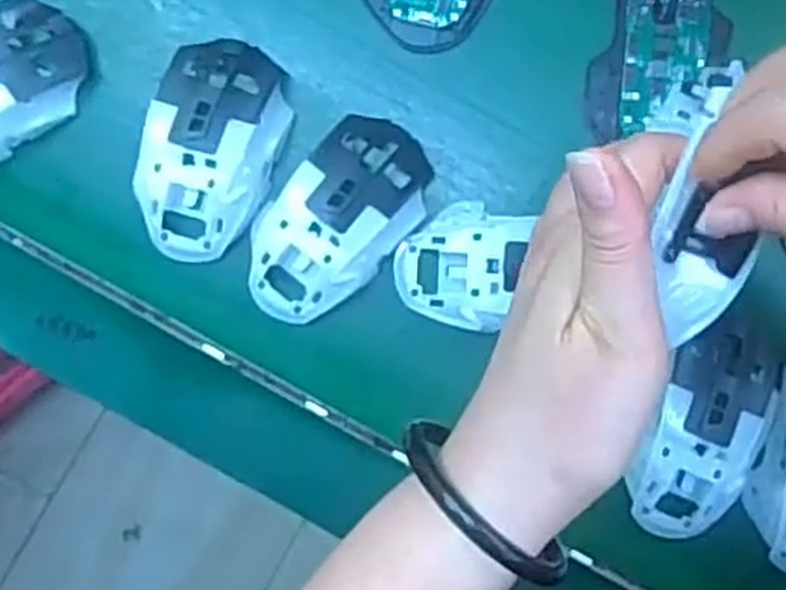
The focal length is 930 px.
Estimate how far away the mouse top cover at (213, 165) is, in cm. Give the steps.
Edges: (243, 41), (168, 259)
Physical size ≈ 12.1 cm
Size in the image = √((243 - 168)² + (259 - 41)²) = 231 px
Distance from the camera = focal length · physical size / size in the image = 930 · 12.1 / 231 = 48.7 cm
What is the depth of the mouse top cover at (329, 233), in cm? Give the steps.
Edges: (410, 135), (260, 310)
Physical size ≈ 12.1 cm
Size in the image = √((410 - 260)² + (310 - 135)²) = 230 px
Distance from the camera = focal length · physical size / size in the image = 930 · 12.1 / 230 = 48.9 cm
